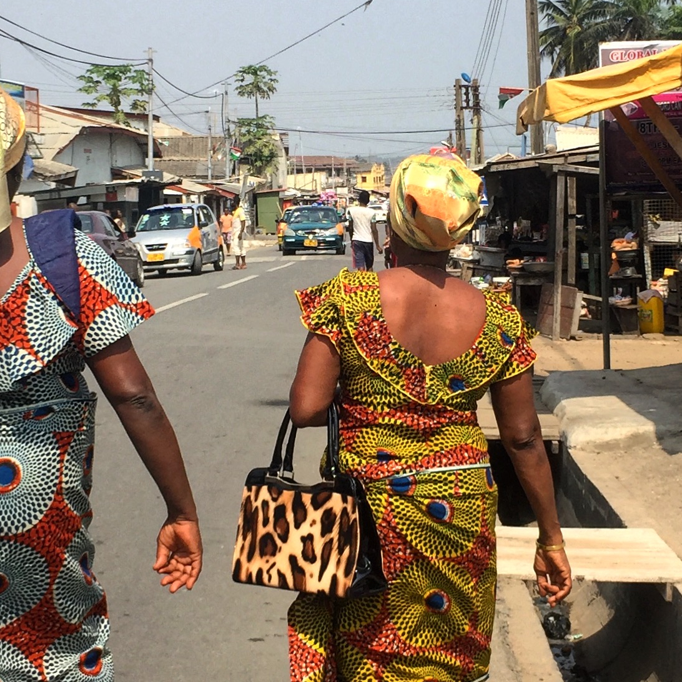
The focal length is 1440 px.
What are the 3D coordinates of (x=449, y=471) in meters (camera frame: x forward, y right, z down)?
(3.48, 0.26, 0.31)

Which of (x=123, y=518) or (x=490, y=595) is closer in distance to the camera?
(x=490, y=595)

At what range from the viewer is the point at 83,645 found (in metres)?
3.23

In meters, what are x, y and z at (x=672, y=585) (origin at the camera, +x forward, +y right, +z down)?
(6.11, 1.41, 1.04)

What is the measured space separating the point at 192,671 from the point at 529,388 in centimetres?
228

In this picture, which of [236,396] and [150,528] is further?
[236,396]

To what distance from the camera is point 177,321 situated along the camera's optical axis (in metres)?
19.9

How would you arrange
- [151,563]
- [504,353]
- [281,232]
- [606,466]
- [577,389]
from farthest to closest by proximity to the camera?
[281,232] > [577,389] > [606,466] > [151,563] > [504,353]

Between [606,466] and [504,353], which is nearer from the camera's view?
[504,353]

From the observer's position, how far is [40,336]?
9.91 ft

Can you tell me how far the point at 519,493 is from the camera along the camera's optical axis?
33.7 feet

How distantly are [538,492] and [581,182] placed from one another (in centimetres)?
1627

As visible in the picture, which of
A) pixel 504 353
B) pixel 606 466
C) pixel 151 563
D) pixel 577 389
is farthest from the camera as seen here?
pixel 577 389

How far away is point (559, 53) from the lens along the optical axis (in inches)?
2463

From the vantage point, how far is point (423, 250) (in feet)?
11.7

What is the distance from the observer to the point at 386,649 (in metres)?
3.50

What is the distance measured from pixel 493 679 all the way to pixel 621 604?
196 cm

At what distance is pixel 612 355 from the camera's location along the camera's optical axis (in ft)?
49.5

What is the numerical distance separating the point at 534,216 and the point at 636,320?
10.3m

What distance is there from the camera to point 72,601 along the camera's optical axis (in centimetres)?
318

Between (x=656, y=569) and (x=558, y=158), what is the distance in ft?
39.1

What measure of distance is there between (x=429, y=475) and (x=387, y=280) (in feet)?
1.59

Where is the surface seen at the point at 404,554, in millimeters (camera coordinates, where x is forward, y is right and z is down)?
(3469, 153, 517)
